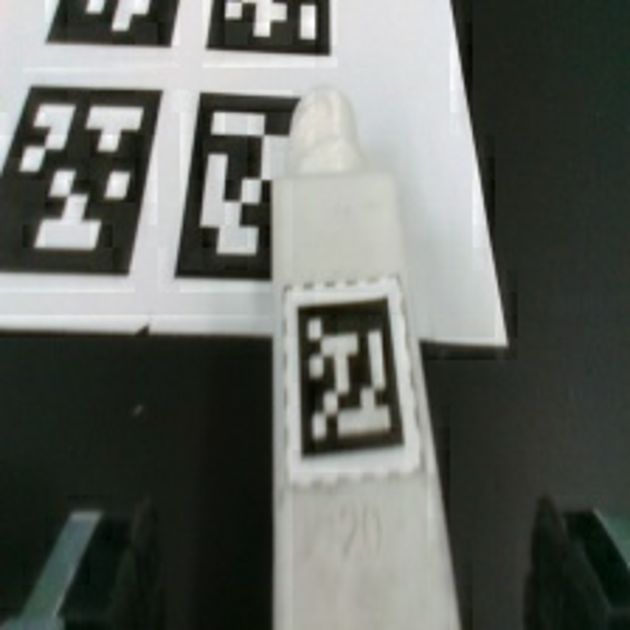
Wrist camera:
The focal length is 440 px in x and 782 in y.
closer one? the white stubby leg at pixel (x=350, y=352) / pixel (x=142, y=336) the white stubby leg at pixel (x=350, y=352)
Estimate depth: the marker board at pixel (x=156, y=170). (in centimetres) 14.7 centimetres
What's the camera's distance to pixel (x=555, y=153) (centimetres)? 15.6 centimetres
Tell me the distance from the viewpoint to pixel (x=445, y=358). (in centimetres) 12.5 centimetres
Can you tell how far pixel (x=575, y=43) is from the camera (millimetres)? 178 millimetres
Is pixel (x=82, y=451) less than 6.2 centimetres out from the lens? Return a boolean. false
